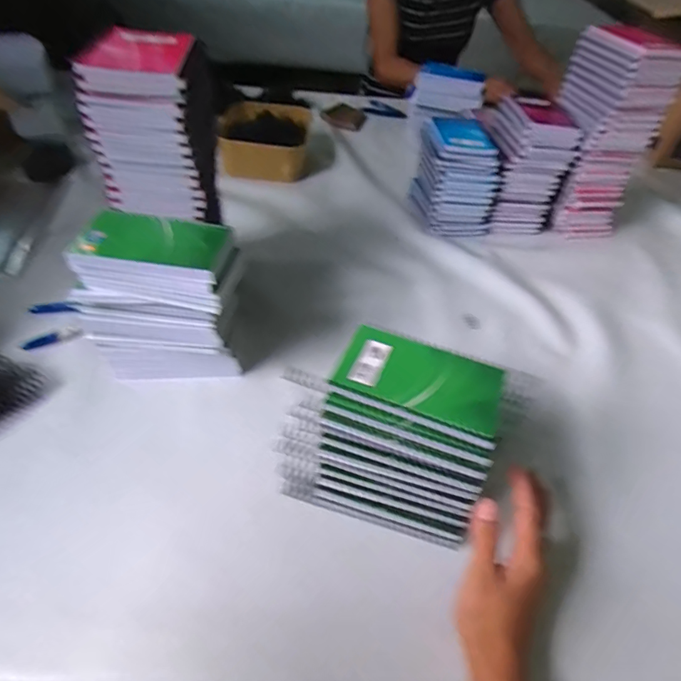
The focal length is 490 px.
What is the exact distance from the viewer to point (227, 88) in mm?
1058

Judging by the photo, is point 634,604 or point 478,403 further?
point 634,604

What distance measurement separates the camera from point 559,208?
800 millimetres

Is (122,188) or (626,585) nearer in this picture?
(626,585)

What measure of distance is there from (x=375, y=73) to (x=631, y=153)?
2.581 ft

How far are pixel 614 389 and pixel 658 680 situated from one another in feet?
0.987

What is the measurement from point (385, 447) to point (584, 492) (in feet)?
0.799

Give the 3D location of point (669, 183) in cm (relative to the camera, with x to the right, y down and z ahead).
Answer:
(68.3, -32.6, 102.2)

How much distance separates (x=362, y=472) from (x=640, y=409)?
375 millimetres

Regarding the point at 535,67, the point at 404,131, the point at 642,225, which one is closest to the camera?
the point at 642,225

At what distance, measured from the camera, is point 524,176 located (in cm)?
75.7

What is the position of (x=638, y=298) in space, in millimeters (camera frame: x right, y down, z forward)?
(428, -61, 707)

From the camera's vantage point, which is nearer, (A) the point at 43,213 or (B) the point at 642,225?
(A) the point at 43,213

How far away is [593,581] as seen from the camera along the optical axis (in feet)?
1.407

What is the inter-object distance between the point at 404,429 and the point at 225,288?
0.212 metres

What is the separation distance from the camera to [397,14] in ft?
3.869

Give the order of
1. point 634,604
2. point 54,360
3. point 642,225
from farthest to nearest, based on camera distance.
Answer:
point 642,225 → point 54,360 → point 634,604

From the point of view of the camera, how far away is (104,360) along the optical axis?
20.06 inches

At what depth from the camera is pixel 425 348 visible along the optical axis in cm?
41.9

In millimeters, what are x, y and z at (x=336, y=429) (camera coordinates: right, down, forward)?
(-3, 70, 390)

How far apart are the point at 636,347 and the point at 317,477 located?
47.0 cm

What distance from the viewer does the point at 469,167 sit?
73.9 cm

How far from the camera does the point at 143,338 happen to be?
491 millimetres
